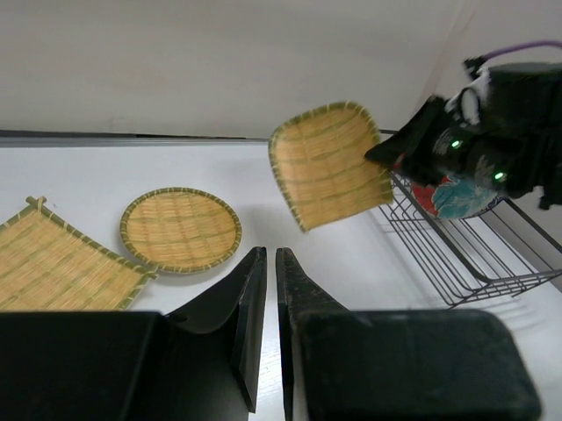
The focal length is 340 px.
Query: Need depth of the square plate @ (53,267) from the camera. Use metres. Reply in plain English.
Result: The estimated depth of the square plate @ (53,267) from the camera is 0.429 metres.
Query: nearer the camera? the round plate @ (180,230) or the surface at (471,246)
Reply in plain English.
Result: The nearer to the camera, of the round plate @ (180,230) and the surface at (471,246), is the round plate @ (180,230).
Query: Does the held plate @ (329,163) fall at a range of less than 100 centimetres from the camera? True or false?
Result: true
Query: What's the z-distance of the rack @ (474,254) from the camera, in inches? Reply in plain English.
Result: In this image, the depth of the rack @ (474,254) is roughly 28.0 inches.
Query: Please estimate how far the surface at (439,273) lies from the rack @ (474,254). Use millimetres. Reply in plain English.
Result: The distance from the surface at (439,273) to the rack @ (474,254) is 139 millimetres.
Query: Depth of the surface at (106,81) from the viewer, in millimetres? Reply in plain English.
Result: The camera is separated from the surface at (106,81) by 611 millimetres.
